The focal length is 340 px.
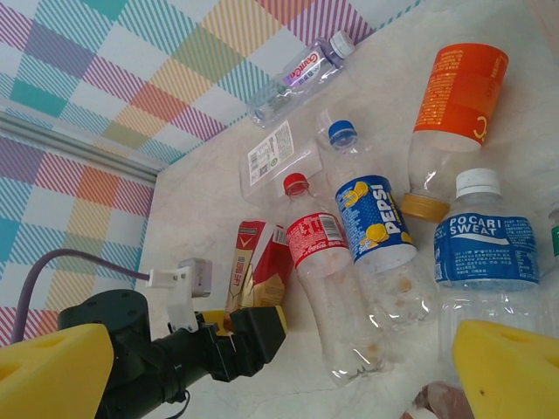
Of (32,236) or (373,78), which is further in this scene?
(32,236)

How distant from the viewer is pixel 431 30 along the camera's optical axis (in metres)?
0.389

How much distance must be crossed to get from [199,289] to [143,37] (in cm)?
39.6

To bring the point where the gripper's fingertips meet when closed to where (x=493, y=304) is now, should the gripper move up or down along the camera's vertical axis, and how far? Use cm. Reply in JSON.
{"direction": "down", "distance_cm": 2.9}

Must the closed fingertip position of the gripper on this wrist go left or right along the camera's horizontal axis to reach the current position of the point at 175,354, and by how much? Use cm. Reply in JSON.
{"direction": "left", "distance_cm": 9.6}

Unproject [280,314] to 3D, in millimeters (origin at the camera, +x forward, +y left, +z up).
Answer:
(381, -6, -115)

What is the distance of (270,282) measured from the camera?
1.301 ft

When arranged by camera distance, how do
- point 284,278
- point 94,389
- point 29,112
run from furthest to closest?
point 29,112
point 284,278
point 94,389

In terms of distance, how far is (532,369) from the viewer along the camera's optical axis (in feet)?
0.216

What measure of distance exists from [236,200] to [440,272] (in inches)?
15.32

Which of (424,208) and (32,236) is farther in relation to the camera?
(32,236)

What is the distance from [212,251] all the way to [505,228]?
0.453 meters

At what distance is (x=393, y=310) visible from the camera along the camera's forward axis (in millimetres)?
319

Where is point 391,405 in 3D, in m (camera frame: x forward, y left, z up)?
(0.304, -0.104, -0.174)

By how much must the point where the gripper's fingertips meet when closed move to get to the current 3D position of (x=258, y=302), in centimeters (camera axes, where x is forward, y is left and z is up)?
(29.4, 2.1, -6.8)

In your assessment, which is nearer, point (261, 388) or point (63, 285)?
point (261, 388)

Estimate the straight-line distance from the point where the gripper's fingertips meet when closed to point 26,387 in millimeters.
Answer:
56

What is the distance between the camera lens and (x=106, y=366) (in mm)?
92

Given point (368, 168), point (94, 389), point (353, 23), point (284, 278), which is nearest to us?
point (94, 389)

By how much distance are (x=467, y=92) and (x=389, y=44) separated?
0.624 feet

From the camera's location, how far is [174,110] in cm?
68.2

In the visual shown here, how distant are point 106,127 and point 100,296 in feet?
1.888

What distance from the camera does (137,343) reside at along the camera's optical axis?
10.83 inches

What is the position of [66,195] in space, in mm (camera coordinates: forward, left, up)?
(800, 490, 35)

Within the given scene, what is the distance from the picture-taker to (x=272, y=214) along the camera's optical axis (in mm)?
506

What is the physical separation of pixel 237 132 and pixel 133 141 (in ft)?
0.999

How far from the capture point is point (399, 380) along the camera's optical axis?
12.01 inches
